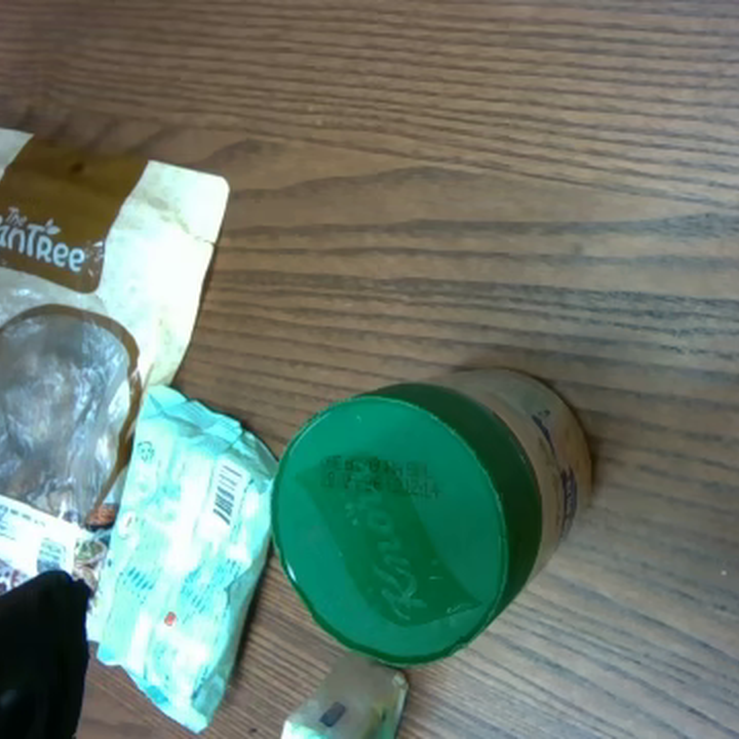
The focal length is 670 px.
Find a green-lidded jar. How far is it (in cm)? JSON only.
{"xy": [432, 483], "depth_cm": 15.3}
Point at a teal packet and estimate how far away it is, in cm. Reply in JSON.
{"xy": [189, 540], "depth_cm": 27.6}
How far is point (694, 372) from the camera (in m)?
0.205
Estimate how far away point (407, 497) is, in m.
0.156
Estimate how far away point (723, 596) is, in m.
0.206
